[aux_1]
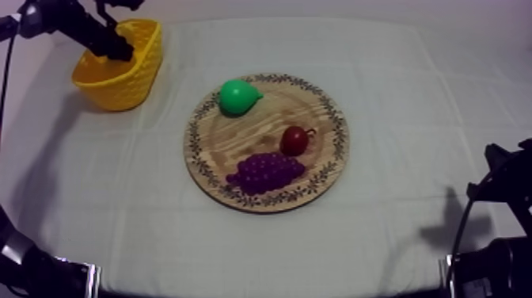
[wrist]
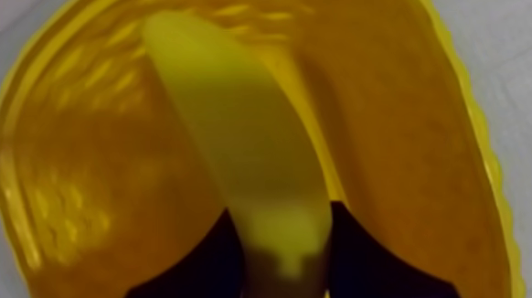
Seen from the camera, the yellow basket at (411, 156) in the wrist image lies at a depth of 160 millimeters.
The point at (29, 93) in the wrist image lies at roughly 126 millimeters from the camera.
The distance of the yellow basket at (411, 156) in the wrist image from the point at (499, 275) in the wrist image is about 72 millimeters.
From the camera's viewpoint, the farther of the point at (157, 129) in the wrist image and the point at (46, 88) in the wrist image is the point at (157, 129) in the wrist image.
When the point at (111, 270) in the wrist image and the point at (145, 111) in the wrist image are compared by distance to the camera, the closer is the point at (111, 270) in the wrist image.
